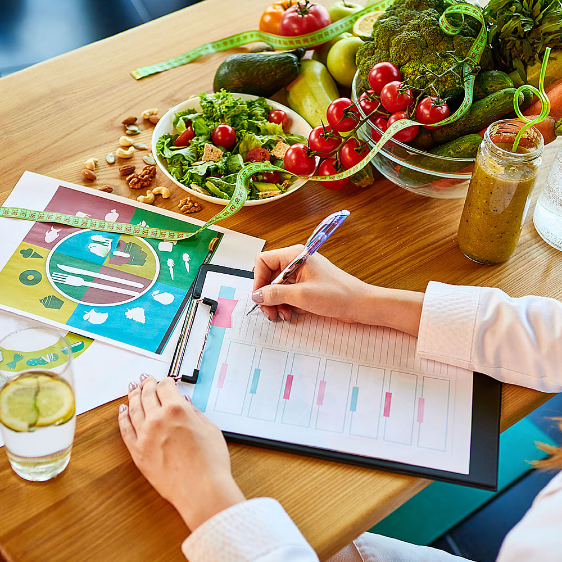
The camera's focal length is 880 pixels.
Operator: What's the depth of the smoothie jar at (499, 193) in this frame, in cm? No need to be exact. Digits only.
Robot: 83
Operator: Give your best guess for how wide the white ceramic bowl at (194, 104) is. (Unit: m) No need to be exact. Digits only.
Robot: 0.18
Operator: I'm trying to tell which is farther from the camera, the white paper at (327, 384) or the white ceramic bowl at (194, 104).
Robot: white ceramic bowl
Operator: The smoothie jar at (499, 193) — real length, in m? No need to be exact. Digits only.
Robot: 0.14
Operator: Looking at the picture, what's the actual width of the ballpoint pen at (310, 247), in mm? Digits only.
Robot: 12
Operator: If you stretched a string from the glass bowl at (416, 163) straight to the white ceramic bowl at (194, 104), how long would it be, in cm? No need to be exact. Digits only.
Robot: 28
